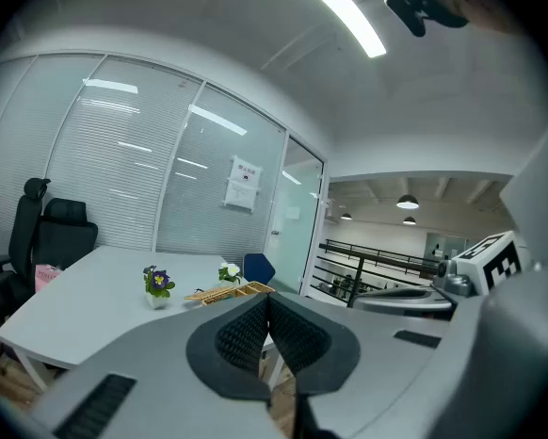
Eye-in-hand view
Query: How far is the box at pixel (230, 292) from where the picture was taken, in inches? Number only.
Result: 19.9
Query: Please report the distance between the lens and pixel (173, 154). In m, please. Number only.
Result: 0.935
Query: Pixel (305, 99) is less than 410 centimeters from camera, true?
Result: yes
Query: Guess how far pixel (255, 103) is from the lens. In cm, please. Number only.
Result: 137.3
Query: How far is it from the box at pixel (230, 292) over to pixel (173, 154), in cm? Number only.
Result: 112.0
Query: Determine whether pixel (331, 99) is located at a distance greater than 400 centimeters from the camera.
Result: no
